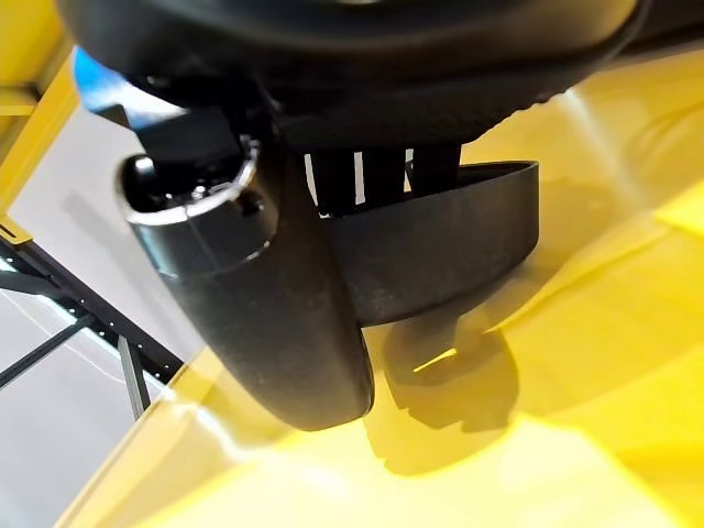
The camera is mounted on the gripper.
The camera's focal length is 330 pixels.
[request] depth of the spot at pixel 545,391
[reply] 9.5cm
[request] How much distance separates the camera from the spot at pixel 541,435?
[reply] 8.7cm
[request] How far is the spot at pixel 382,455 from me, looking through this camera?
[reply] 11.6cm
